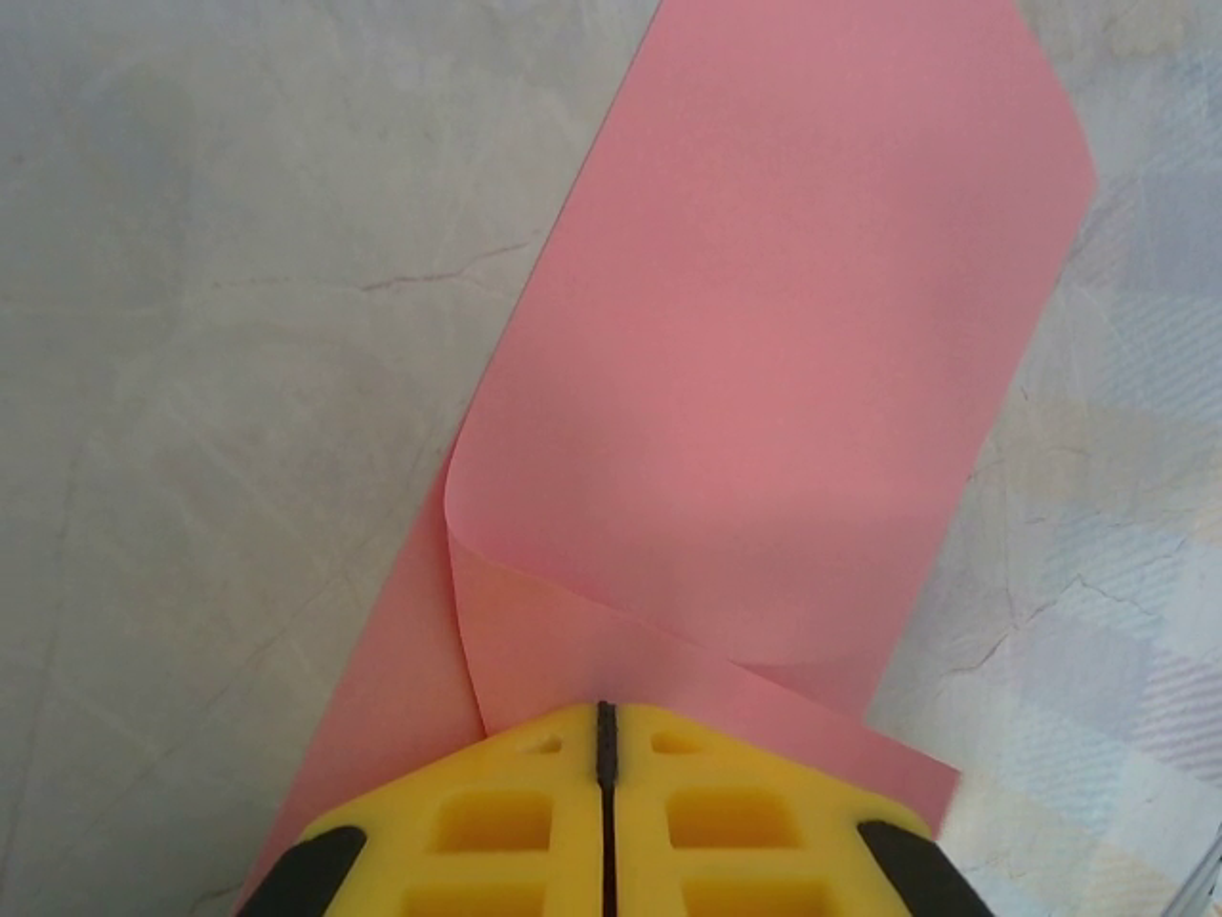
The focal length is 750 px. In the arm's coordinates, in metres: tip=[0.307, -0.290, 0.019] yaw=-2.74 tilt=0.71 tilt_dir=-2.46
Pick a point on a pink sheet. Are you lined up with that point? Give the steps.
Pink sheet: at (690, 511)
Going straight down, the gripper lands at: (596, 737)
Error right in the picture ≈ 0.013 m
Error up in the picture ≈ 0.028 m
Picture right, in the arm's axes = (cos(yaw), sin(yaw)) = (cos(-2.74), sin(-2.74)) = (-0.920, -0.391)
Picture up, in the arm's axes = (-sin(yaw), cos(yaw)) = (0.391, -0.920)
Move = error right * picture right + error up * picture up = 0.013 * (-0.920, -0.391) + 0.028 * (0.391, -0.920) = (-0.001, -0.031) m
Goal = tip + move = (0.307, -0.290) + (-0.001, -0.031) = (0.306, -0.321) m
Distance to move = sqrt((-0.001)^2 + (-0.031)^2) = 0.031 m
Lined up (within 0.02 m)? 0.031 >= 0.02, so no
